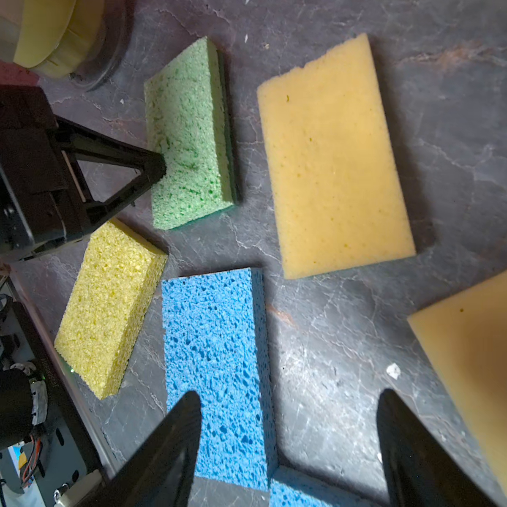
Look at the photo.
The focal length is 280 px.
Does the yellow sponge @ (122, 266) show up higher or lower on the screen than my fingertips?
higher
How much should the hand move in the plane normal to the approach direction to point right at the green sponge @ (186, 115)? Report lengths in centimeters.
6.7 centimeters left; 7.4 centimeters up
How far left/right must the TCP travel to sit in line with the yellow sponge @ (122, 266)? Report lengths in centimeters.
12.6 centimeters left
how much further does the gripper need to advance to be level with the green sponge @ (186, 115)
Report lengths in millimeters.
161 millimeters
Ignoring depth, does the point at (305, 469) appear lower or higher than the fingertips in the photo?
lower
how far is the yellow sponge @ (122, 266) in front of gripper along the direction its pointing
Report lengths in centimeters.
13.5 centimeters
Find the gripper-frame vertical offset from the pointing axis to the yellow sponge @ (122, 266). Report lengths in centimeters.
2.8 centimeters down
